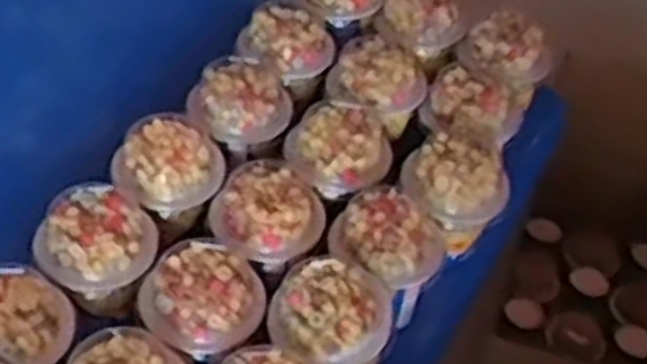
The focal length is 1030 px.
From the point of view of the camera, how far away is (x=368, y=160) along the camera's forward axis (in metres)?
0.655

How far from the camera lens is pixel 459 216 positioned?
2.095ft

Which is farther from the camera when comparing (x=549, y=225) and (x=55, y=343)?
(x=549, y=225)

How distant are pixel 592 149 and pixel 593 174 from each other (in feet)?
0.112

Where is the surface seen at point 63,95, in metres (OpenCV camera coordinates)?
(-0.197, -0.065, 0.786)

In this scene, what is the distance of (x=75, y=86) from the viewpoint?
797mm

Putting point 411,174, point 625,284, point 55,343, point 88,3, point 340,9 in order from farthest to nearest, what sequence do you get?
point 625,284 > point 88,3 > point 340,9 > point 411,174 > point 55,343

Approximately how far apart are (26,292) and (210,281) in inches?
3.82

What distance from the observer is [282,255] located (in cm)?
60.9

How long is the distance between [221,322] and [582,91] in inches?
28.38

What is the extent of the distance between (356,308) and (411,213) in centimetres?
7.7

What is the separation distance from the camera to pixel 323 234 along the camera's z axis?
614mm

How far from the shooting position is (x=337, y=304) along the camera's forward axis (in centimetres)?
55.9

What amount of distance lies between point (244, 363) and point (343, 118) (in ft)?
0.661

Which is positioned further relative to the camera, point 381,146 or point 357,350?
point 381,146

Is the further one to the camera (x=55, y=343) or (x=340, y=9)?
(x=340, y=9)

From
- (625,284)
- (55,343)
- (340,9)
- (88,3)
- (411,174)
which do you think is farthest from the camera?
(625,284)

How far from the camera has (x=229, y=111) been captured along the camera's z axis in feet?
2.200

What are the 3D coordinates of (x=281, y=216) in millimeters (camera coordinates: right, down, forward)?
(-25, 20, 607)

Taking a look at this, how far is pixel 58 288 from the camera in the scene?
1.884 ft

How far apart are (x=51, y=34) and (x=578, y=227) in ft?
2.283

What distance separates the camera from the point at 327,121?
665 millimetres

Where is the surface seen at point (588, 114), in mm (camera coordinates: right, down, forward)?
(304, -77, 1173)
